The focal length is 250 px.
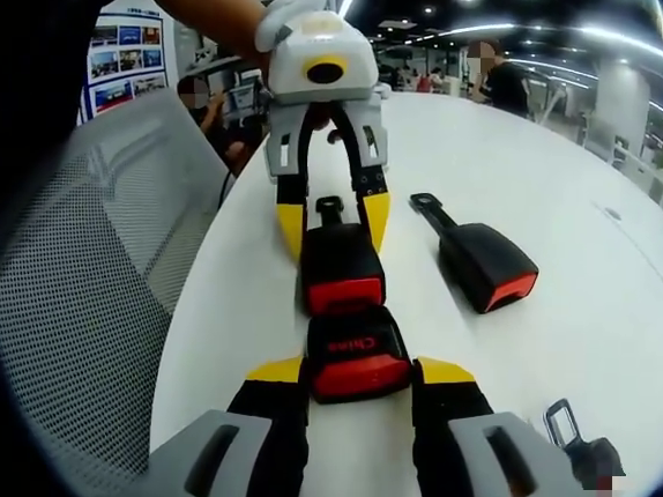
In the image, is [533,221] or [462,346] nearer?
[462,346]

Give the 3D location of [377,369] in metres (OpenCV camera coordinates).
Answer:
(0.020, 0.056, 0.102)

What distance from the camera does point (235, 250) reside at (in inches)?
8.89

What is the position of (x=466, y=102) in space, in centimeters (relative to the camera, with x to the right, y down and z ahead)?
(81.9, -93.4, 116.3)

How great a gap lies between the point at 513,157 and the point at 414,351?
0.49 metres

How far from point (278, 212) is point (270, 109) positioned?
0.271 feet

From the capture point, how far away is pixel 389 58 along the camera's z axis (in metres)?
4.54

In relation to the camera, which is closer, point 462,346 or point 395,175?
point 462,346

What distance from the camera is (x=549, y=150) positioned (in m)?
0.47

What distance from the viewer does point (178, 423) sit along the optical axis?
0.10m

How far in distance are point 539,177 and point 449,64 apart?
6.19m

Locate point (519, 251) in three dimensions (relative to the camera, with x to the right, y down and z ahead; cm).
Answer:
(14.0, 0.1, 14.4)

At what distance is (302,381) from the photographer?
9.1 centimetres

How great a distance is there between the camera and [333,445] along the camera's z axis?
0.09 m

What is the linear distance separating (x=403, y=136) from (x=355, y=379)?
0.52 metres

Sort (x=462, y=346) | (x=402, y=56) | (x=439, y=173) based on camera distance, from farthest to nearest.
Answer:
1. (x=402, y=56)
2. (x=439, y=173)
3. (x=462, y=346)

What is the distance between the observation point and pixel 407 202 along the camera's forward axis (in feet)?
0.86

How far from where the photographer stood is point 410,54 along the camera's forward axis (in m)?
4.39

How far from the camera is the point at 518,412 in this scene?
0.09 meters

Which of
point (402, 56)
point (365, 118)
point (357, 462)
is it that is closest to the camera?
point (357, 462)

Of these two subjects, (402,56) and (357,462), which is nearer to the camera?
(357,462)

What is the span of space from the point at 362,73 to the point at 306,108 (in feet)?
0.18

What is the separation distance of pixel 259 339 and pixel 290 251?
3.48 inches
